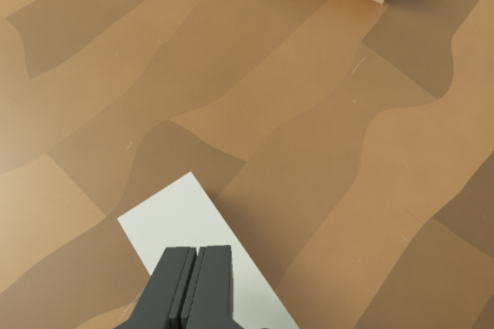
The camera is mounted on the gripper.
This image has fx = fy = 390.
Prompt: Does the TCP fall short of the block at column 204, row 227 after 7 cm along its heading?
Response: No

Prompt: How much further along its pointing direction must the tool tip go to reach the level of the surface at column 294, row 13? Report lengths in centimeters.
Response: 14

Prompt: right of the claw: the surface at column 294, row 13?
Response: Yes

